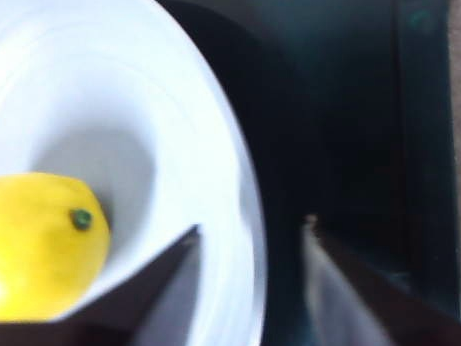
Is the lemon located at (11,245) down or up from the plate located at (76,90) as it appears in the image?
down
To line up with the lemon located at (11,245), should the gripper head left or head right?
left
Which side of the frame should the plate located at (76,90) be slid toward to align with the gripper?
right
